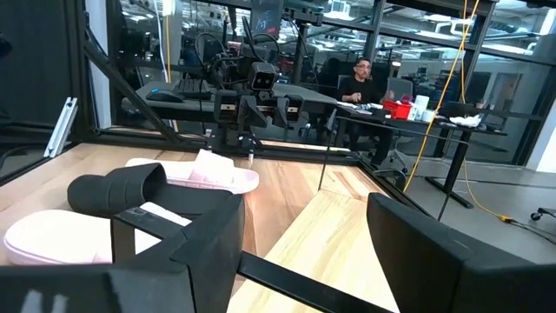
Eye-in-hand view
<question>After a left-right flip of the image, is the pink slide at column 209, row 173 to the left or right of the black slide at column 102, row 196?
1. right 2. left</question>
<answer>2. left</answer>
<question>To spot the black slide at column 102, row 196 near the beginning of an edge-to-edge sweep of the photo, should the sweep begin at the right or left edge?
1. right 2. left</question>
<answer>2. left</answer>
